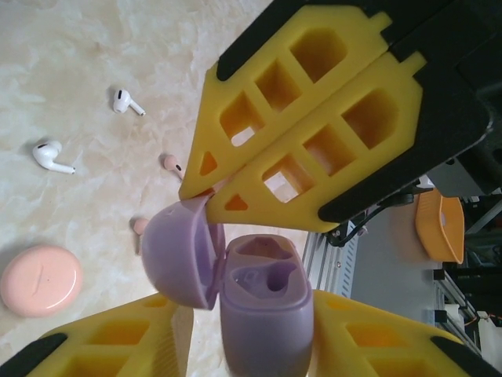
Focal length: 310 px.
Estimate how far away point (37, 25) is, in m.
0.27
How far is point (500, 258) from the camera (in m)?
2.70
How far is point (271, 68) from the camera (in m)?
0.07
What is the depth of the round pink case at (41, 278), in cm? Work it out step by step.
Actual span ~ 4.8 cm
Opposite edges: (41, 245), (41, 316)
Span in pixels = 316 - 245 = 71 px
Depth = focal length * actual span / span in pixels = 310 * 4.8 / 71 = 21.0 cm
